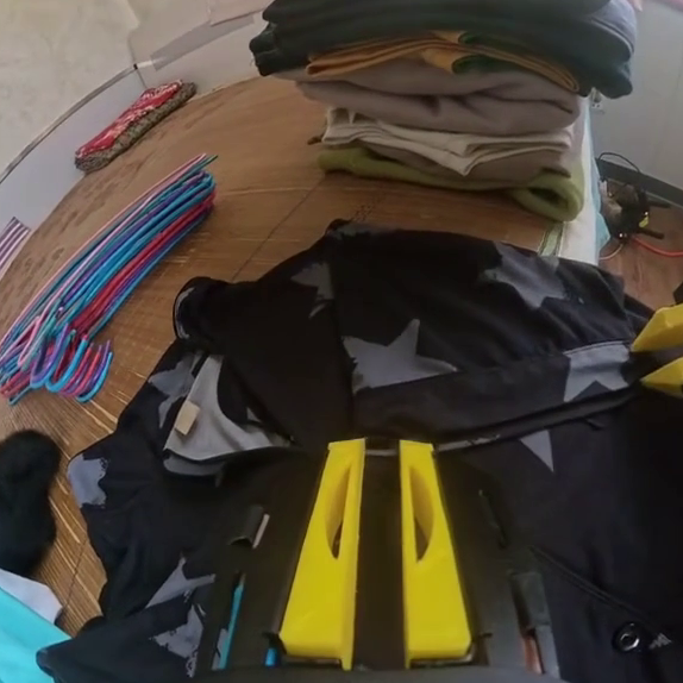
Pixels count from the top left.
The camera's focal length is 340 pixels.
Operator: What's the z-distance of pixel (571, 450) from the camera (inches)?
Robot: around 6.2 inches
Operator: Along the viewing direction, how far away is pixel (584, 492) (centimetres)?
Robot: around 14.1 centimetres
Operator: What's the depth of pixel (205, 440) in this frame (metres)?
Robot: around 0.225 metres
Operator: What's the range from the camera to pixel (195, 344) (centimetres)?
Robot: around 27.8 centimetres
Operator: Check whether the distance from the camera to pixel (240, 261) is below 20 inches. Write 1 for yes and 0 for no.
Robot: 1
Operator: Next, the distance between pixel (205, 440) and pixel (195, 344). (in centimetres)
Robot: around 8.9 centimetres
